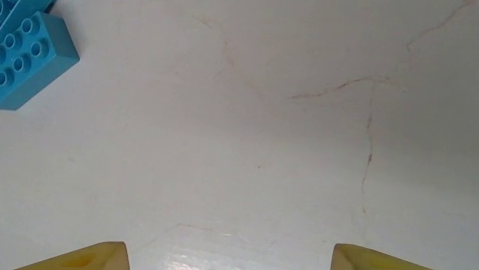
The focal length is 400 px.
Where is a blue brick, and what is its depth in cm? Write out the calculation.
Location: (38, 51)
Opposite edges: (5, 37), (44, 87)
Size in pixels = sqrt((44 - 5)^2 + (87 - 37)^2) = 63 px
Real size ≈ 3.7 cm
Depth = focal length * real size / size in pixels = 400 * 3.7 / 63 = 23.5 cm
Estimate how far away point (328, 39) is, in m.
0.184
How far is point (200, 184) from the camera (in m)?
0.209
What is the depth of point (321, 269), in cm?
18.3
